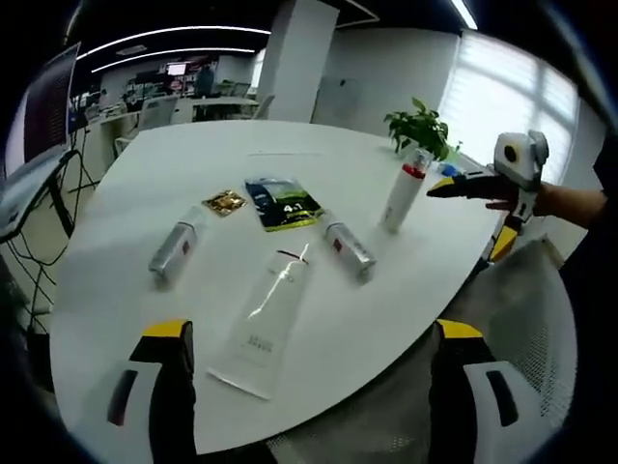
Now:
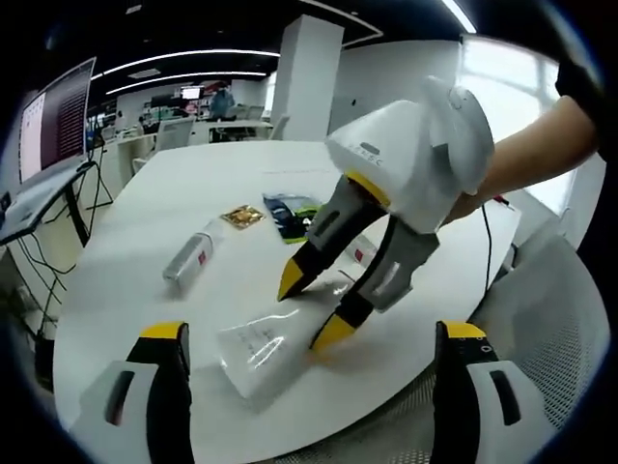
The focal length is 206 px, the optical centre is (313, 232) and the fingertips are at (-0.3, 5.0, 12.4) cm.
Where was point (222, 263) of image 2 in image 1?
[206, 252]
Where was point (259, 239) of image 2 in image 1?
[241, 226]
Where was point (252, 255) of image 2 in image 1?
[234, 243]
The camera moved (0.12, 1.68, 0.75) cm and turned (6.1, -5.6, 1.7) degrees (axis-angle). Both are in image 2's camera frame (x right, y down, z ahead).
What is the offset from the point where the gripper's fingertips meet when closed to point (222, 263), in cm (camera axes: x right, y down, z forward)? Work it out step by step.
Match in image 1: (206, 252)
Lens distortion: small
With the camera's turn undone = (206, 252) rotated by (-6.1, 5.6, -1.7) degrees = (230, 276)
Shift in y = 276 - 263 = 13 px
Pixels from centre = 276 - 232 = 44 px
Depth = (focal length * move down - pixels from centre * move ahead) / shift = (206 * 1.68 - 44 * 0.75) / 13 = (346.08 - 33) / 13 = 313.08 / 13 = 24.1 cm
Right of the camera: about -11.6 cm
Down from the camera: about 3.9 cm
From the fingertips = (right, down, depth) - fingertips = (-11.6, 3.9, 24.1) - (-0.3, 5.0, 12.4) = (-11.3, -1.1, 11.7) cm
Between the fingers? no
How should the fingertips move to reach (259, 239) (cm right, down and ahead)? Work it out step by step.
Match in image 1: (241, 226)
Lens distortion: small
With the camera's turn undone = (241, 226) rotated by (-6.1, 5.6, -1.7) degrees = (263, 250)
Shift in y = 250 - 239 = 11 px
Pixels from centre = 250 - 232 = 18 px
Depth = (focal length * move down - pixels from centre * move ahead) / shift = (206 * 1.68 - 18 * 0.75) / 11 = (346.08 - 13.5) / 11 = 332.58 / 11 = 30.2 cm
Right of the camera: about -8.2 cm
Down from the camera: about 1.0 cm
From the fingertips = (right, down, depth) - fingertips = (-8.2, 1.0, 30.2) - (-0.3, 5.0, 12.4) = (-7.9, -4.0, 17.8) cm
Between the fingers? no
